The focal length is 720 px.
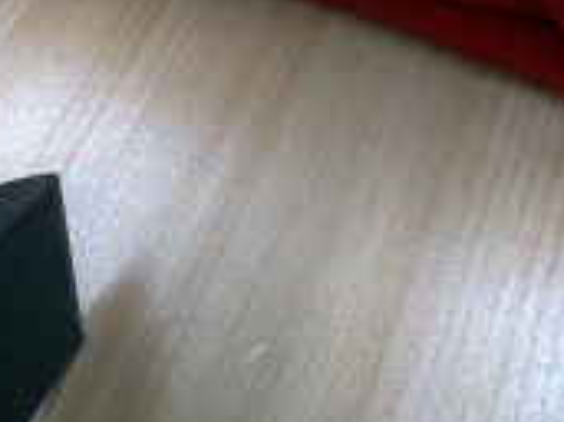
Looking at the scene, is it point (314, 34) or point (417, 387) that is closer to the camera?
point (417, 387)

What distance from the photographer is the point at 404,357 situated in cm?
9.5

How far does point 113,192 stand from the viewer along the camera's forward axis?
108mm

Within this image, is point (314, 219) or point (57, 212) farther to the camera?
point (314, 219)

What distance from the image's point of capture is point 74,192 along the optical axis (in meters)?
0.108

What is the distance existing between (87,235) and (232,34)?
0.040 metres

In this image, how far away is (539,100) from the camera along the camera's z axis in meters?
0.110

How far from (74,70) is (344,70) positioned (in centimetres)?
4.3

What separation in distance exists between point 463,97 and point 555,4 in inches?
0.80

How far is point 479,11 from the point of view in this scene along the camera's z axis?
10.9 cm

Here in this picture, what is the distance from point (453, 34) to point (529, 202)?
0.030 m

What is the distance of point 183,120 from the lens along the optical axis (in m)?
0.112

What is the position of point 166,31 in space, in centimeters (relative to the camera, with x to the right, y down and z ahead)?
(-1.9, -3.0, 11.9)

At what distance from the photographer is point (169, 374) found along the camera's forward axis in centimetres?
9.6

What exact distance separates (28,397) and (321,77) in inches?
2.51

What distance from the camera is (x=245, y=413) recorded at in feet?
0.307

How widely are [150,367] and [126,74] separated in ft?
0.156

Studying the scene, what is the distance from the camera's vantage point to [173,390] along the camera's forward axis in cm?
9.5

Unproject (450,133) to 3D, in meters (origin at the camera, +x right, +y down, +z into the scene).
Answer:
(0.026, -0.012, 0.108)

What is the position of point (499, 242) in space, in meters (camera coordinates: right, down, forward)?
(0.031, 0.004, 0.101)
